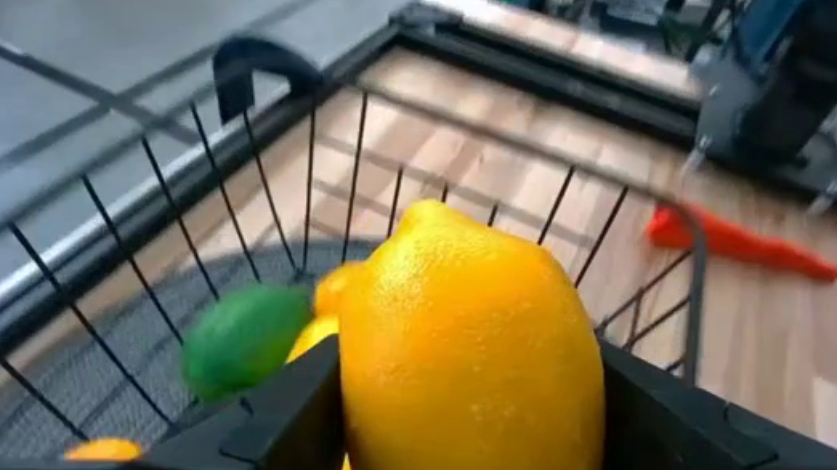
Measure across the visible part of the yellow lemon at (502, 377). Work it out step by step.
True size ≈ 4.3 cm
Edges: (340, 377), (602, 377)
Size in pixels = 602 − 340 = 262 px
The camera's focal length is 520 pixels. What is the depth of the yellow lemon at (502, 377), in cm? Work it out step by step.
Distance from the camera = focal length × true size / size in pixels = 520 × 4.3 / 262 = 8.5 cm
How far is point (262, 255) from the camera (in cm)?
32.1
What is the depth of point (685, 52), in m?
2.065
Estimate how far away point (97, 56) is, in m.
1.949
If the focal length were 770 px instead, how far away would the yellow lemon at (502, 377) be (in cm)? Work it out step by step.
Distance from the camera = focal length × true size / size in pixels = 770 × 4.3 / 262 = 12.6 cm
